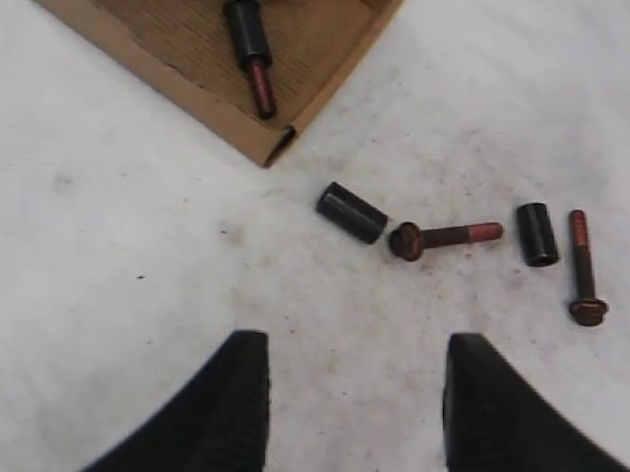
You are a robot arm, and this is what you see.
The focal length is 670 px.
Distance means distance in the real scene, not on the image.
The spot at pixel (x=243, y=19) and the spot at pixel (x=185, y=457) are 30.6cm apart.
By my estimate, the spot at pixel (x=581, y=232) is 39.4cm from the camera.
The estimated depth of the spot at pixel (x=110, y=72) from the camera is 32.7cm.
Checking the spot at pixel (x=243, y=19) against the spot at pixel (x=185, y=457), the farther from the camera turns out to be the spot at pixel (x=243, y=19).
Between the spot at pixel (x=457, y=191) and the spot at pixel (x=338, y=463), the object deeper in the scene is the spot at pixel (x=457, y=191).
In camera coordinates, the spot at pixel (x=388, y=180) has a depth of 36.7cm.
The actual distance between the spot at pixel (x=110, y=72) and the spot at pixel (x=388, y=180) is close to 15.2cm.
